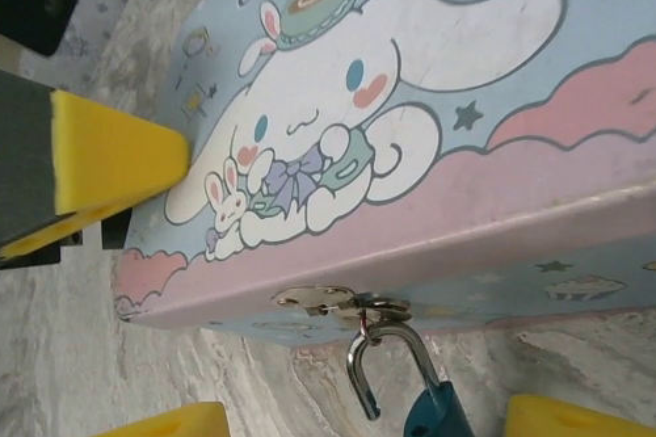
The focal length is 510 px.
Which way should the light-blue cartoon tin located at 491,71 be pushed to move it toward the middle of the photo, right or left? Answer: left
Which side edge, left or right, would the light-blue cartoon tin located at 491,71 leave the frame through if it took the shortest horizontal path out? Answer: right
